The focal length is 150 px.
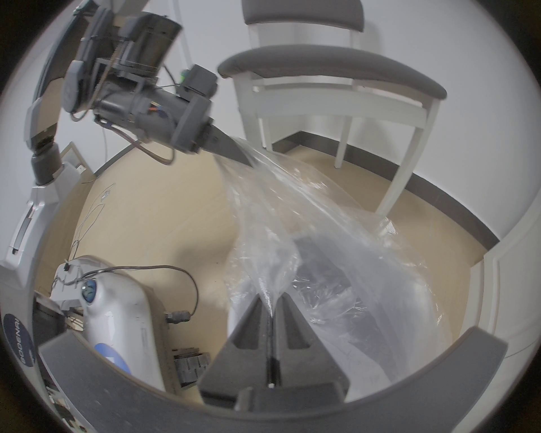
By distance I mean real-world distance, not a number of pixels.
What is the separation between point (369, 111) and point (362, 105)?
0.056 ft

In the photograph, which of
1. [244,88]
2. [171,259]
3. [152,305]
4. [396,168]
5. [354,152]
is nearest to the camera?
[244,88]

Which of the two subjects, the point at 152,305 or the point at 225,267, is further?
the point at 225,267

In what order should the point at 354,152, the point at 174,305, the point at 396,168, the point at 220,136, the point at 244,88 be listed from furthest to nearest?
the point at 354,152 > the point at 396,168 > the point at 174,305 > the point at 244,88 > the point at 220,136

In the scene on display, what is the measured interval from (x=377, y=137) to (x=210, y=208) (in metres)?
0.80

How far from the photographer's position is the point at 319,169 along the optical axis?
66.7 centimetres

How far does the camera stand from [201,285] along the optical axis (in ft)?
1.27

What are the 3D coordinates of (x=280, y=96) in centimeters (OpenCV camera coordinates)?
(1.4, -16.5, 16.6)

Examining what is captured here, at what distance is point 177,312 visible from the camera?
25.5cm

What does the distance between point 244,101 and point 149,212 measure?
0.77m

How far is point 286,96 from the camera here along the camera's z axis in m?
0.17

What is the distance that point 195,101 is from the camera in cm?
8.5

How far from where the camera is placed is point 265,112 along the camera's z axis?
0.602ft

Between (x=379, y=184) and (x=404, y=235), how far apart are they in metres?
0.27

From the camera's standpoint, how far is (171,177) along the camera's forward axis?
807mm

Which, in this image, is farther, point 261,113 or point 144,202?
point 144,202

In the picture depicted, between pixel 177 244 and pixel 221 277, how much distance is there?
238 millimetres

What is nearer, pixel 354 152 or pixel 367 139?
pixel 367 139

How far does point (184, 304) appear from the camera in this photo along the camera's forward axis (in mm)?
353

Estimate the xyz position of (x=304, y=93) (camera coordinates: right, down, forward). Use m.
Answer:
(0.047, -0.169, 0.161)

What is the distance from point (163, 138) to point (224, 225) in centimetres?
43.0

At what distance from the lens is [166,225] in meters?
0.56

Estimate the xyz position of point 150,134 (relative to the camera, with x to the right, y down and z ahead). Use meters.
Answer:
(-0.114, -0.079, 0.103)
